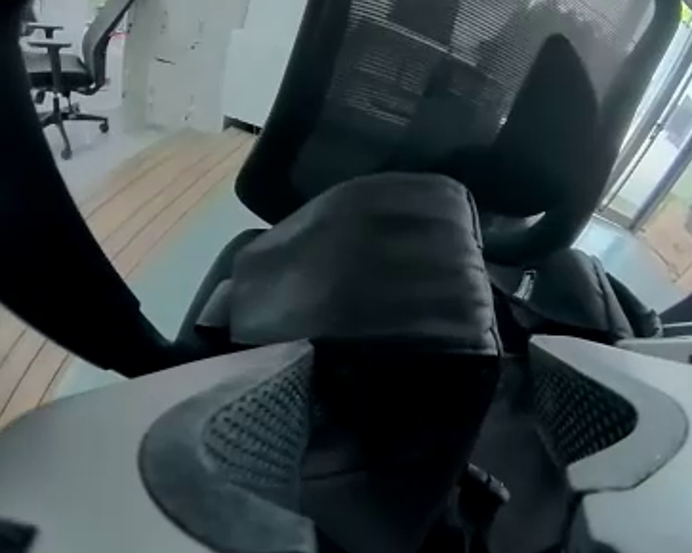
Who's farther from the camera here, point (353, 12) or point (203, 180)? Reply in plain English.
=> Seen from the camera, of point (353, 12) and point (203, 180) the further one is point (203, 180).
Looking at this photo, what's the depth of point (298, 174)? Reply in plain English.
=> Measured from the camera, point (298, 174) is 31 cm away.
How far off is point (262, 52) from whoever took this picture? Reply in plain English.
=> The distance from the camera to point (262, 52) comes out to 127 cm.
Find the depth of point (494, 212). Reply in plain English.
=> Point (494, 212) sits 34 cm from the camera.
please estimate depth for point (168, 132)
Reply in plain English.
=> From the viewpoint of this photo, point (168, 132) is 160 cm away.
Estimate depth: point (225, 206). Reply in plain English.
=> The distance between the lens and point (225, 206) is 116 cm.
